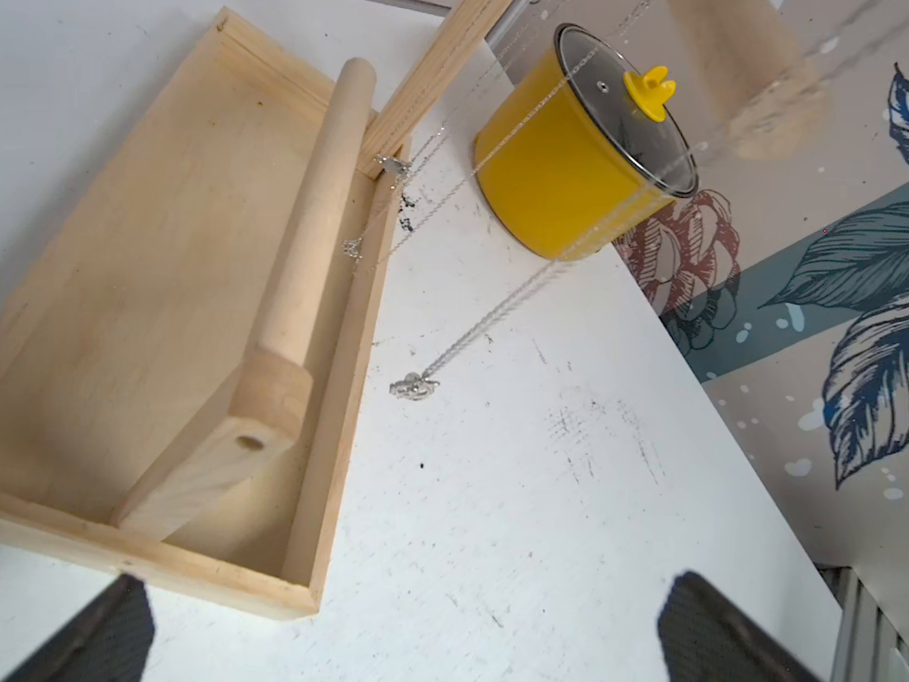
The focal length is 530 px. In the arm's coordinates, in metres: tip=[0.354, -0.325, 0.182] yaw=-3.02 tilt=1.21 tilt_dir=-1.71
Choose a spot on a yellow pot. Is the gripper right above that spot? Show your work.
Yellow pot: at (563, 175)
Spot straight below the gripper: (164, 674)
Gap right in the picture ≈ 0.201 m
Gap up in the picture ≈ 0.313 m
Picture right, in the arm's axes = (cos(yaw), sin(yaw)) = (cos(-3.02), sin(-3.02)) = (-0.993, -0.121)
Picture up, in the arm's axes = (-sin(yaw), cos(yaw)) = (0.121, -0.993)
Move = gap right * picture right + gap up * picture up = 0.201 * (-0.993, -0.121) + 0.313 * (0.121, -0.993) = (-0.162, -0.335) m
Target = tip + move = (0.354, -0.325) + (-0.162, -0.335) = (0.192, -0.660) m
Length of the move = sqrt((-0.162)^2 + (-0.335)^2) = 0.372 m
Lined up (within 0.02 m)? 0.372 >= 0.02, so no
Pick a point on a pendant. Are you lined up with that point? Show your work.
Pendant: at (412, 387)
Spot straight below the gripper: (164, 674)
Gap right in the picture ≈ 0.113 m
Gap up in the picture ≈ 0.146 m
Picture right, in the arm's axes = (cos(yaw), sin(yaw)) = (cos(-3.02), sin(-3.02)) = (-0.993, -0.121)
Picture up, in the arm's axes = (-sin(yaw), cos(yaw)) = (0.121, -0.993)
Move = gap right * picture right + gap up * picture up = 0.113 * (-0.993, -0.121) + 0.146 * (0.121, -0.993) = (-0.095, -0.159) m
Target = tip + move = (0.354, -0.325) + (-0.095, -0.159) = (0.259, -0.484) m
Length of the move = sqrt((-0.095)^2 + (-0.159)^2) = 0.185 m
Lined up (within 0.02 m)? 0.185 >= 0.02, so no
